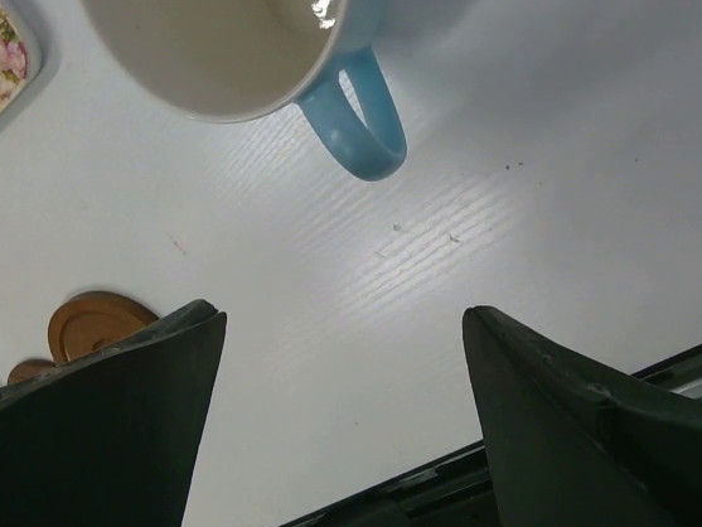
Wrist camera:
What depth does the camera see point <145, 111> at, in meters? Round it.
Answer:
0.26
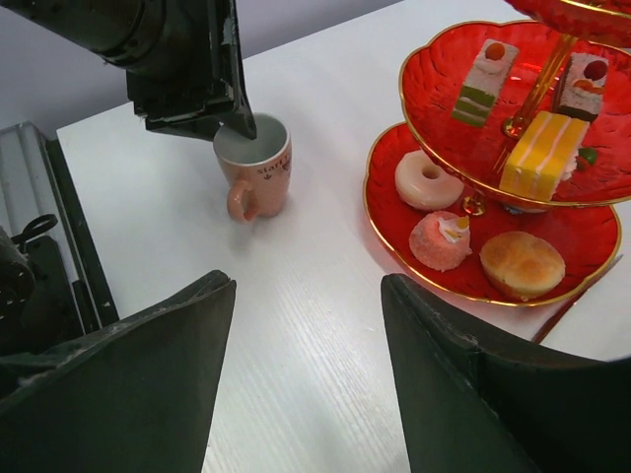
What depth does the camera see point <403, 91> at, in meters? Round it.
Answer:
0.29
